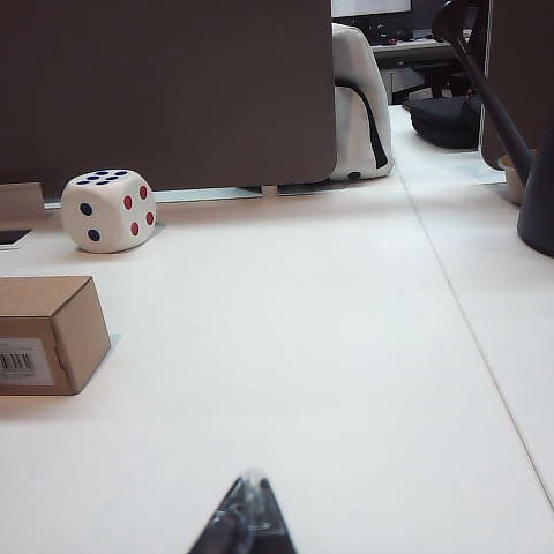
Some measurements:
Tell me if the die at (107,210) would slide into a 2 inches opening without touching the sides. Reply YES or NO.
NO
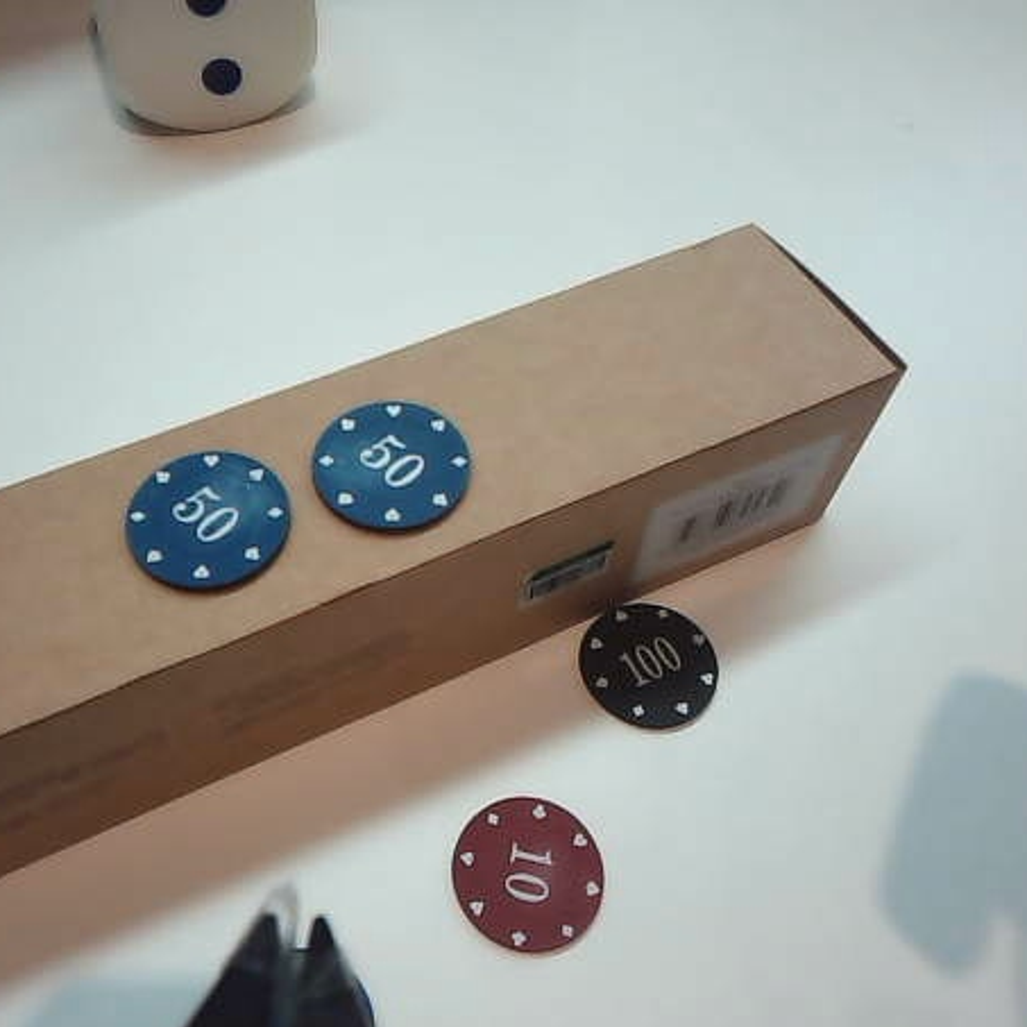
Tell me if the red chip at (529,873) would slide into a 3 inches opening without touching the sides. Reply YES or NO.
YES
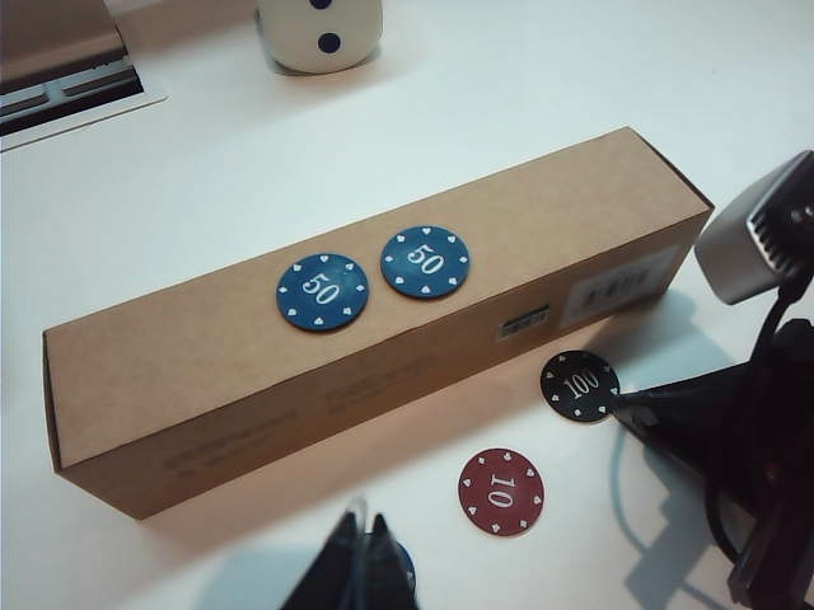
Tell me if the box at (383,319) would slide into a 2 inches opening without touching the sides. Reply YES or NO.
NO
